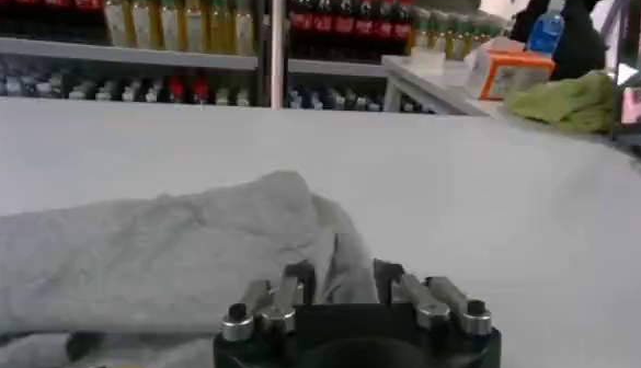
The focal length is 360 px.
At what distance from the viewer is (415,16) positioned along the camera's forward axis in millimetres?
1276

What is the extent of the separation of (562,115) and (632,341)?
0.513 meters

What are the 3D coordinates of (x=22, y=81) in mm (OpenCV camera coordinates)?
(-913, -312, 1156)

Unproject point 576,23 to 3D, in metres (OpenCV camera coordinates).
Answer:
(0.768, -0.480, 1.057)

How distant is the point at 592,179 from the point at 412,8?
1038mm

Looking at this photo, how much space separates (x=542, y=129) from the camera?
59.7 cm

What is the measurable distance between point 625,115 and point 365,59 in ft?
2.824

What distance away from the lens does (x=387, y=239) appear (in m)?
0.279

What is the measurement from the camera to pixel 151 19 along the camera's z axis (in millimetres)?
1111

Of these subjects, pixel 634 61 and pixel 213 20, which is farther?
pixel 213 20

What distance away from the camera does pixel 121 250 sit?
23.4 centimetres

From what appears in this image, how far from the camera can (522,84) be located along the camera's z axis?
74.2 cm

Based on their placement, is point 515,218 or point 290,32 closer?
point 515,218

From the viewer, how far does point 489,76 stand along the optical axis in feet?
2.380

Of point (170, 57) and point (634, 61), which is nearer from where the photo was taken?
point (634, 61)

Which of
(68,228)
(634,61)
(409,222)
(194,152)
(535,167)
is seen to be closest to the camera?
(68,228)

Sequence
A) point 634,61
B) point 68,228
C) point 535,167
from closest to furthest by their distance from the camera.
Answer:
1. point 68,228
2. point 535,167
3. point 634,61

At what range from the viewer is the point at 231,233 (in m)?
0.259

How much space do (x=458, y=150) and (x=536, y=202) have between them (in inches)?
5.05

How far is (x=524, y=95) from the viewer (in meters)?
0.648

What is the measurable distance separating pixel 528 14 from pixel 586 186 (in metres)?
0.926

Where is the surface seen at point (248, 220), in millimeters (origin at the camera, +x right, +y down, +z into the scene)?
(-54, 28, 273)

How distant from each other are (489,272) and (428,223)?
65 millimetres
